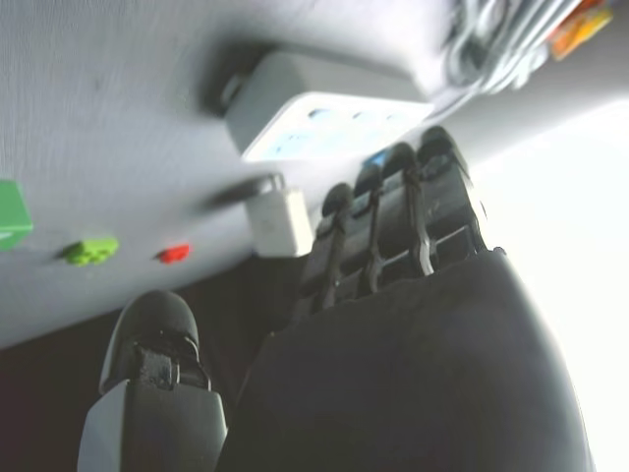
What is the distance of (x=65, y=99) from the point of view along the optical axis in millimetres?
148

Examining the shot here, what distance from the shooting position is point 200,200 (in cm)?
33.2

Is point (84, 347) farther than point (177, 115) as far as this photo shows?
Yes

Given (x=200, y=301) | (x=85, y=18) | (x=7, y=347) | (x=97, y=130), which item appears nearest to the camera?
(x=85, y=18)

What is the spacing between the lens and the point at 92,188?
0.23m

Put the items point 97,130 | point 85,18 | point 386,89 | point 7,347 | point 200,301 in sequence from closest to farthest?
1. point 85,18
2. point 97,130
3. point 386,89
4. point 7,347
5. point 200,301

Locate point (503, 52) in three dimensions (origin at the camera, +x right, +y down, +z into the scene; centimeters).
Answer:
(11.9, -14.1, 22.8)

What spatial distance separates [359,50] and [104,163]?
182 mm

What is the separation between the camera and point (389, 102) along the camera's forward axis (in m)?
0.24

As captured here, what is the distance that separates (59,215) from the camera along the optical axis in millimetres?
235

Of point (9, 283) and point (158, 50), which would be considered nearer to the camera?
point (158, 50)

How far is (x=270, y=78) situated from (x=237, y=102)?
0.03 metres

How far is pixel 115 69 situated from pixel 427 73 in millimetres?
249

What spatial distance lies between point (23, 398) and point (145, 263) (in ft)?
1.12

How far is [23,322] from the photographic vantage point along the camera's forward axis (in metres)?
0.43

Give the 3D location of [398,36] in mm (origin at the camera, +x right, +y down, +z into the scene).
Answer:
(43, -148, 222)

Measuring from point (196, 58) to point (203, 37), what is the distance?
0.042ft

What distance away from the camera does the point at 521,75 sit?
0.26m

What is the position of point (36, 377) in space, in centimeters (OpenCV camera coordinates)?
(-50.7, 21.3, 53.4)

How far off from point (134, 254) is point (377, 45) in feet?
1.16

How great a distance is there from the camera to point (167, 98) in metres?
0.18

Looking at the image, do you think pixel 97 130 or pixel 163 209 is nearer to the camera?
pixel 97 130

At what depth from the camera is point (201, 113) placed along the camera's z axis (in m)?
0.21
